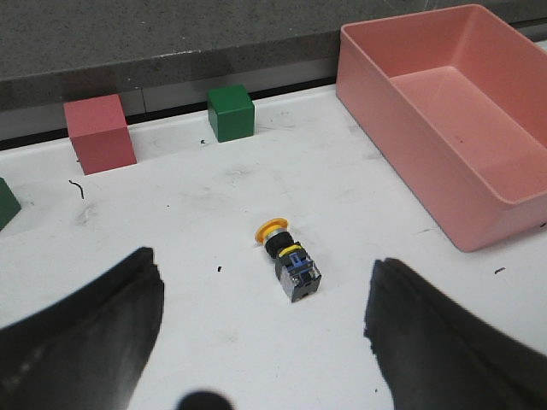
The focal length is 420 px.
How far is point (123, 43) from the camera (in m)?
0.495
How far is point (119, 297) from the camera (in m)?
0.088
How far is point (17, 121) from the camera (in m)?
0.485
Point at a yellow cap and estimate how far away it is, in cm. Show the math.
Location: (274, 224)
Edges: (255, 238), (284, 219)
Apparent size = √((284 − 255)² + (238 − 219)²) = 35 px
Physical size ≈ 3.4 cm
Distance from the camera = focal length × physical size / apparent size = 420 × 3.4 / 35 = 40.8 cm
